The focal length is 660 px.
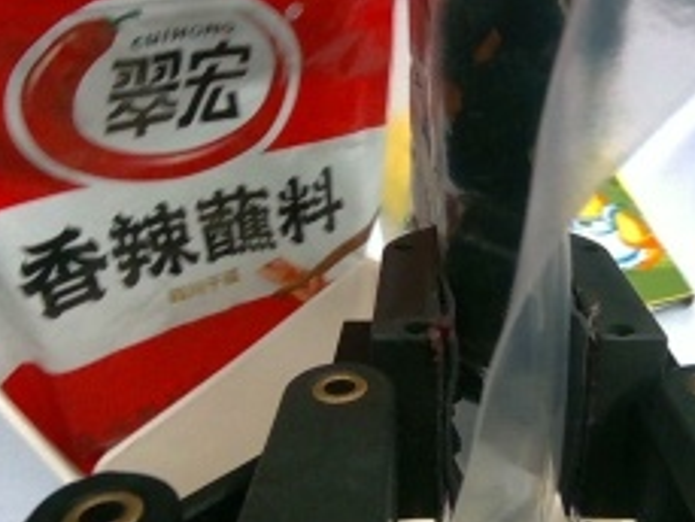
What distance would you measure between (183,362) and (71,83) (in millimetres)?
108

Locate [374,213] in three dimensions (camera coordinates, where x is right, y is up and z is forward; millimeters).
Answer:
(12, 19, 265)

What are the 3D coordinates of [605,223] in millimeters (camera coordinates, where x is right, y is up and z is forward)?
(140, 21, 344)

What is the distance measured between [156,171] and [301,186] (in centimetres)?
5.0

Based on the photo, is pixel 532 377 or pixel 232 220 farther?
pixel 232 220

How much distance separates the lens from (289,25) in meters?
0.203

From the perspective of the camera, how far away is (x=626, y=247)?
1.087 ft

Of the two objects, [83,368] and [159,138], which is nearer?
[159,138]

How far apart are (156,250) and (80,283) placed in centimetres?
2.5

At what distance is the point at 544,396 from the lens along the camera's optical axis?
0.244 ft

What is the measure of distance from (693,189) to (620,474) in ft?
1.243

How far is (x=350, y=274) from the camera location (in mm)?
270

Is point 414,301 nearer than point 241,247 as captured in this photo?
Yes

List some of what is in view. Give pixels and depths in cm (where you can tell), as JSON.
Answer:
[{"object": "red pouch", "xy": [150, 159], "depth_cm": 20.8}, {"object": "clear film", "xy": [514, 402]}]

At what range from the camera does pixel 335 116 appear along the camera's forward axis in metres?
0.230

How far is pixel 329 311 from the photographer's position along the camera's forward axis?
265 millimetres

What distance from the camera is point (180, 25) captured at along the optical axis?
188 mm

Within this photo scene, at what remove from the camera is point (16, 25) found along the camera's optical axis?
16.8 centimetres
